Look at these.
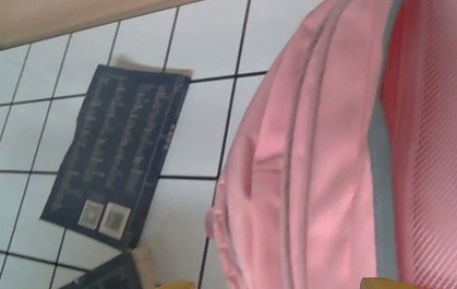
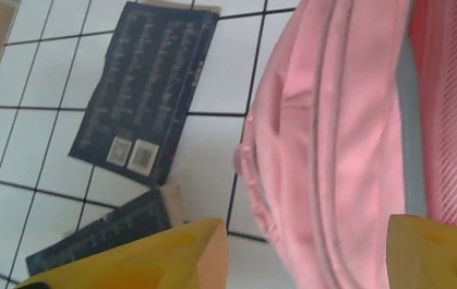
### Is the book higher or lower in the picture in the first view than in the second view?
Lower.

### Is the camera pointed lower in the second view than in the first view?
Yes.

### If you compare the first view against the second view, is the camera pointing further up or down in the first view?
Up.

